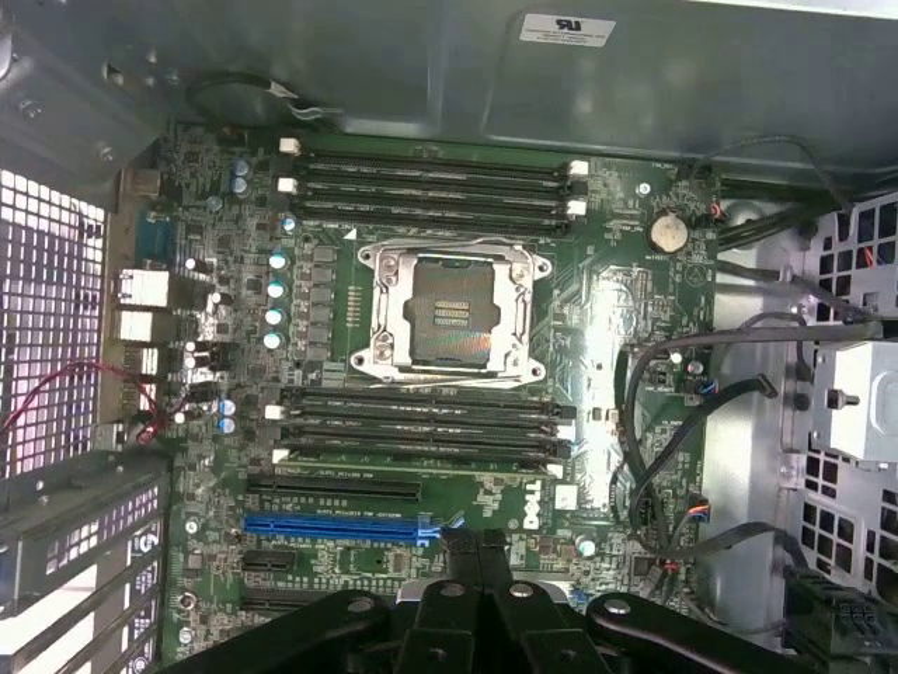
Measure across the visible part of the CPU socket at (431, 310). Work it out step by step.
Actual size ≈ 8.4 cm
Opposite edges: (372, 309), (531, 314)
Size in pixels = √((531 - 372)² + (314 - 309)²) = 159 px
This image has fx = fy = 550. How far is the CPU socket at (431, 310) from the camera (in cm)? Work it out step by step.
Depth = focal length · actual size / size in pixels = 550 · 8.4 / 159 = 29.1 cm
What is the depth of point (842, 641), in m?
0.233
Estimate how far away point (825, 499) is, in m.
0.295
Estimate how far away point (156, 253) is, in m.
0.285
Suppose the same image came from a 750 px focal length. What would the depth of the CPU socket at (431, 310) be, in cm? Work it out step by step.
Depth = focal length · actual size / size in pixels = 750 · 8.4 / 159 = 39.6 cm
